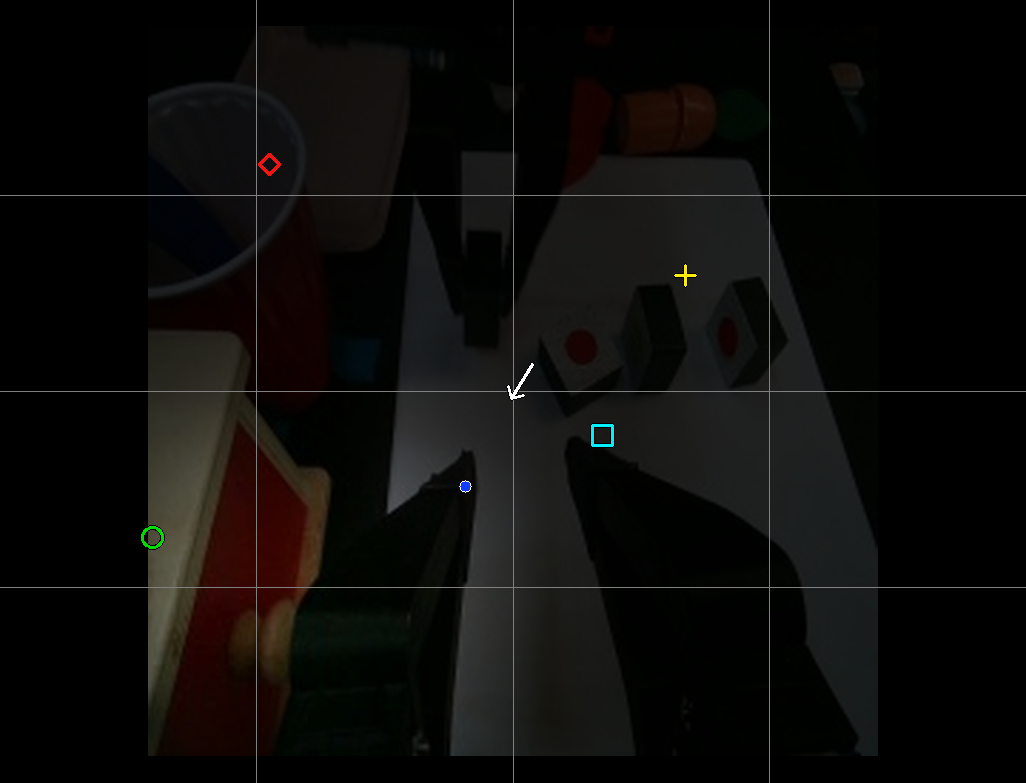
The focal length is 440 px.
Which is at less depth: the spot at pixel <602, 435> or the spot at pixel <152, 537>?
The spot at pixel <152, 537> is closest.
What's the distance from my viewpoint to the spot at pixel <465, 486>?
That's 12.2 cm.
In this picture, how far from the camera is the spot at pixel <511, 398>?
Estimated at 25.7 cm.
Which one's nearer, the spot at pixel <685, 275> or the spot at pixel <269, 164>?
The spot at pixel <269, 164>.
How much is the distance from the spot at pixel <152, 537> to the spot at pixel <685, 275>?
Straight line: 29.2 cm.
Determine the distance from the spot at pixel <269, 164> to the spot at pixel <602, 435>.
My estimate is 20.3 cm.
